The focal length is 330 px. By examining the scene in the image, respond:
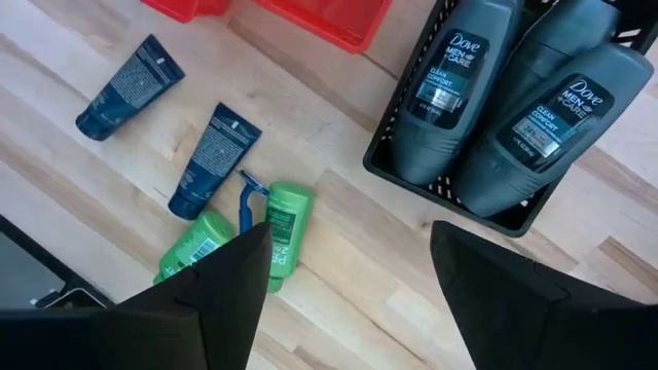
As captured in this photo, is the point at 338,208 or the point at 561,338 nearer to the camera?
the point at 561,338

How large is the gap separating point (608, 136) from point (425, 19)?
15.4 centimetres

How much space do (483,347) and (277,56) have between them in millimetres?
249

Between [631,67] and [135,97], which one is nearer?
[631,67]

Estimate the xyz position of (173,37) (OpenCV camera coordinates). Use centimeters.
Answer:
(-13.2, -12.5, 28.6)

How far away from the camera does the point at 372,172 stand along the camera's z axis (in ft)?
0.723

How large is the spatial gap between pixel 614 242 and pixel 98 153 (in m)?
0.456

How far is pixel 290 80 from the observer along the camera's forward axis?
27.3cm

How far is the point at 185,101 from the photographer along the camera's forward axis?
0.297 m

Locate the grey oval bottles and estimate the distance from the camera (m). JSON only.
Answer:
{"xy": [452, 87], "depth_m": 0.184}

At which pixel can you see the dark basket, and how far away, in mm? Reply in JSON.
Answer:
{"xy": [407, 173], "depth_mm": 215}

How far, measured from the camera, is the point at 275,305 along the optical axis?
12.83 inches

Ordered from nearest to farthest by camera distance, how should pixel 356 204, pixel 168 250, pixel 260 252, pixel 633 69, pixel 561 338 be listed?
pixel 561 338, pixel 260 252, pixel 633 69, pixel 356 204, pixel 168 250

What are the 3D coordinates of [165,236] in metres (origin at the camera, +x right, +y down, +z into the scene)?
(-0.163, 0.054, 0.335)

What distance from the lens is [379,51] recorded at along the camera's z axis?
0.254 m

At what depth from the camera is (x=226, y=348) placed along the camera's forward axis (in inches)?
2.79

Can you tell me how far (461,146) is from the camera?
0.200 m

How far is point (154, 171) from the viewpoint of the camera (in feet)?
1.051

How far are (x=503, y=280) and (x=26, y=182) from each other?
46.1cm
